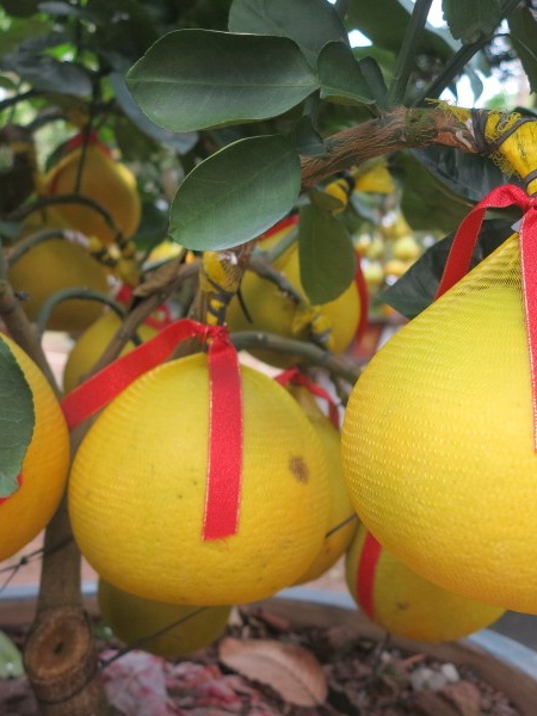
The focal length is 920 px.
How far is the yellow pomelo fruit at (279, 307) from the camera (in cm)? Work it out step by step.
Endpoints: (259, 244), (364, 327)
Actual span ≈ 15.0 cm
Apparent span = √((364 - 259)² + (327 - 244)²) = 134 px
Depth = focal length · actual span / apparent span = 920 · 15.0 / 134 = 103.0 cm
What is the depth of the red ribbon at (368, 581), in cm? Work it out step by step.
Endpoints: (371, 534), (363, 612)
Actual span ≈ 7.6 cm
Apparent span = √((371 - 363)² + (612 - 534)²) = 78 px
Depth = focal length · actual span / apparent span = 920 · 7.6 / 78 = 89.6 cm
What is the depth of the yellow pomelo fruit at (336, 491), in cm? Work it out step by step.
Endpoints: (305, 390), (312, 581)
Actual span ≈ 17.4 cm
Apparent span = √((312 - 305)² + (581 - 390)²) = 191 px
Depth = focal length · actual span / apparent span = 920 · 17.4 / 191 = 83.8 cm
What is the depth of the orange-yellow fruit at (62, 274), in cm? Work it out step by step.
Endpoints: (10, 284), (109, 284)
Actual span ≈ 12.0 cm
Apparent span = 109 - 10 = 99 px
Depth = focal length · actual span / apparent span = 920 · 12.0 / 99 = 111.5 cm
